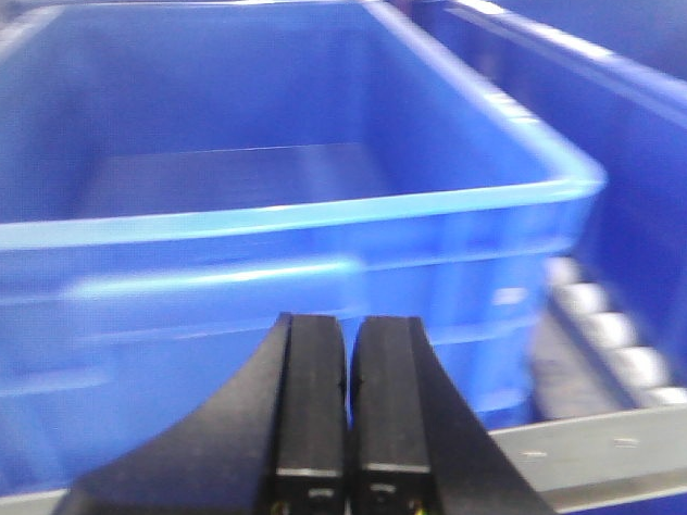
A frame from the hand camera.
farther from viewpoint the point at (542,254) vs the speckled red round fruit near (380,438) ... Not in view
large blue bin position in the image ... (269,220)
